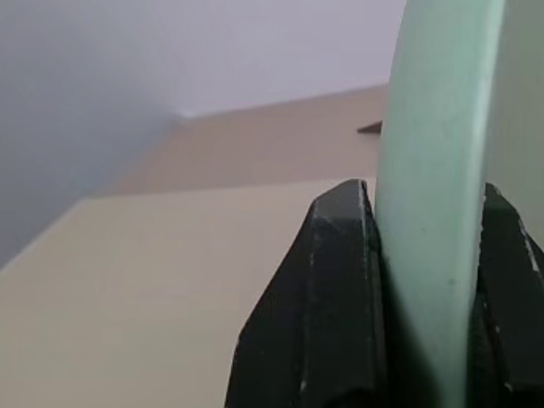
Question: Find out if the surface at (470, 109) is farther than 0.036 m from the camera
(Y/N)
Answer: Y

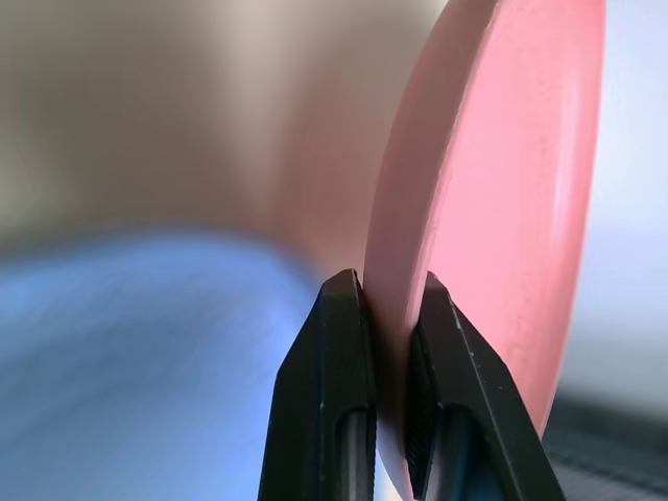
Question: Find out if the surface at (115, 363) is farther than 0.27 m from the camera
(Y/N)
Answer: N

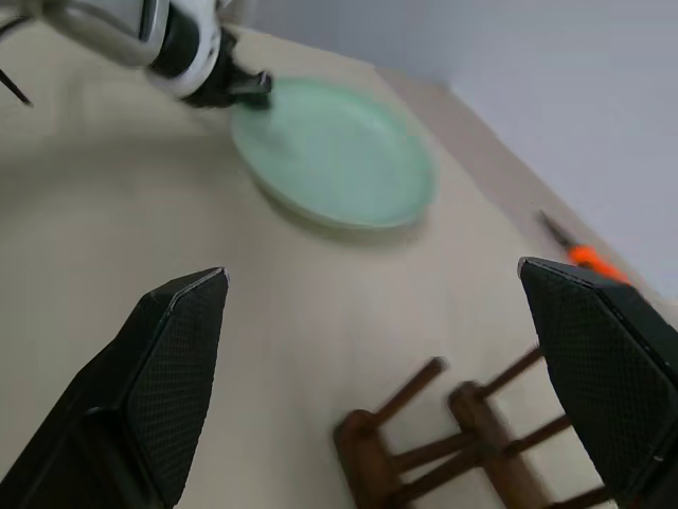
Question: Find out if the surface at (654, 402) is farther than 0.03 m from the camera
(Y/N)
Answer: Y

